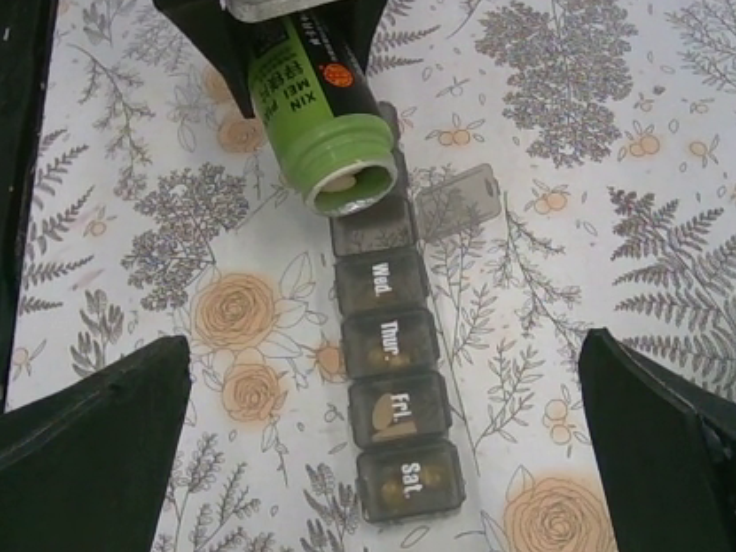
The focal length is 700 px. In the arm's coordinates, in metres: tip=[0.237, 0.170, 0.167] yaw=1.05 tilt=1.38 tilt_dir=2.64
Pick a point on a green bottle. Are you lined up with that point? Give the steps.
Green bottle: at (313, 102)
Spot straight below the gripper: (409, 485)
Offset right in the picture: about -0.036 m
Offset up in the picture: about 0.137 m
Picture right, in the arm's axes = (cos(yaw), sin(yaw)) = (cos(1.05), sin(1.05)) = (0.498, 0.867)
Picture up, in the arm's axes = (-sin(yaw), cos(yaw)) = (-0.867, 0.498)
Move = offset right * picture right + offset up * picture up = -0.036 * (0.498, 0.867) + 0.137 * (-0.867, 0.498) = (-0.137, 0.037) m
Target = tip + move = (0.237, 0.170) + (-0.137, 0.037) = (0.100, 0.207) m
Distance to move = sqrt((-0.137)^2 + 0.037^2) = 0.142 m
Lined up (within 0.02 m)? 0.142 >= 0.02, so no
